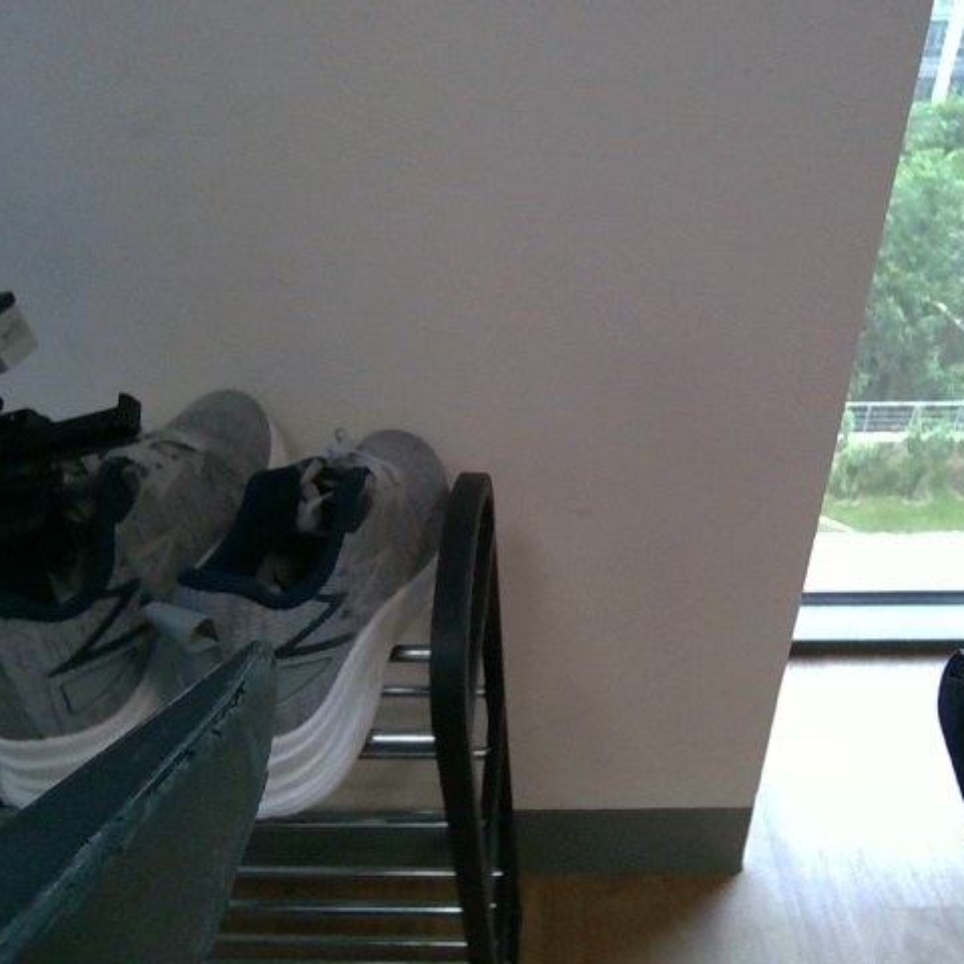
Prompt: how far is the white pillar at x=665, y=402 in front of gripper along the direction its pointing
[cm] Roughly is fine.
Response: 41cm

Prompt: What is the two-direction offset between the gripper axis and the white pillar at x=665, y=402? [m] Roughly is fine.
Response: right by 0.07m, down by 0.14m

